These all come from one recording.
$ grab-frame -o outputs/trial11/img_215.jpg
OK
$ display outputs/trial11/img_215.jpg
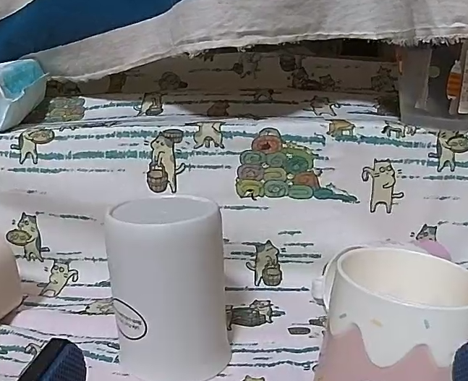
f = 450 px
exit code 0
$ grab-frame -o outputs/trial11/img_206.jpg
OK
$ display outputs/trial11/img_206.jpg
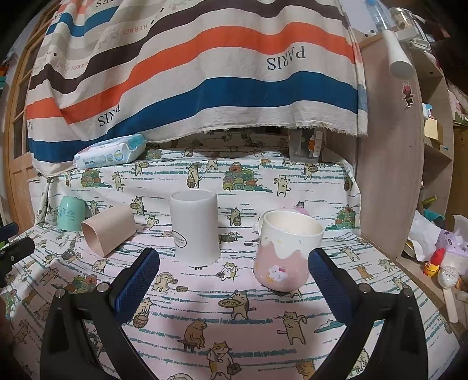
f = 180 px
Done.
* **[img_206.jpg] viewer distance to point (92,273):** 20.8 cm
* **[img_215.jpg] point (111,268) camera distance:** 26.9 cm
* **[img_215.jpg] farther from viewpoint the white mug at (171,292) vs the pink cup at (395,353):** the white mug
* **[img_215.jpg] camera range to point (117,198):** 39.6 cm
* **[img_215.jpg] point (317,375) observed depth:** 23.4 cm
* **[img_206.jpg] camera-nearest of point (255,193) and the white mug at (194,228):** the white mug at (194,228)
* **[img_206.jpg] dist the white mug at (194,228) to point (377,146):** 42.1 cm
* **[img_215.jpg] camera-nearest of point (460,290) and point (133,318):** point (460,290)
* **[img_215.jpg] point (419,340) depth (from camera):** 18.0 cm
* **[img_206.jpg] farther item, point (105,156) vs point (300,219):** point (105,156)
